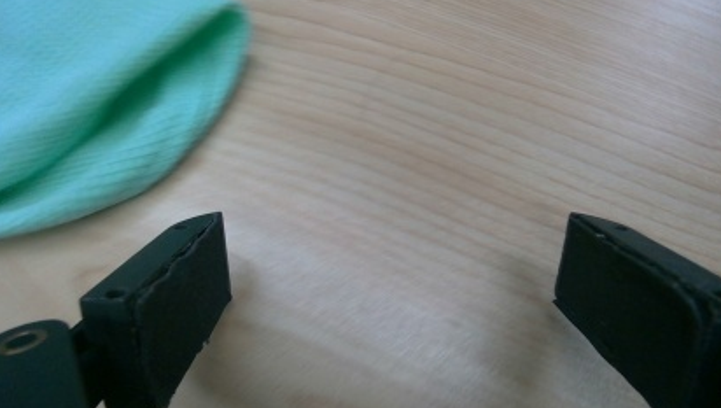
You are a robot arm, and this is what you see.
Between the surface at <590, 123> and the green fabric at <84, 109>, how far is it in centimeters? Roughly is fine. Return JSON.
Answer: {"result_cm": 16}
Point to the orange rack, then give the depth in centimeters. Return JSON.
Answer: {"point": null, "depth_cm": null}
